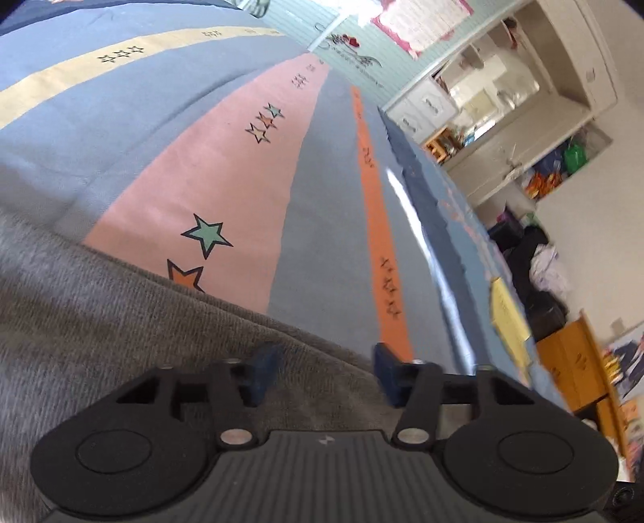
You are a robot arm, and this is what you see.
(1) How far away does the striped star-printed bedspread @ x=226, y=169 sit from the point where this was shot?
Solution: 0.238 meters
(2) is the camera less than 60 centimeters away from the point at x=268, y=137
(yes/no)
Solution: yes
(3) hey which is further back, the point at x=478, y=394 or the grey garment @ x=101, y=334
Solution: the grey garment @ x=101, y=334
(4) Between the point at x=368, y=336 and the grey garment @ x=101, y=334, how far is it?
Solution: 0.201 meters
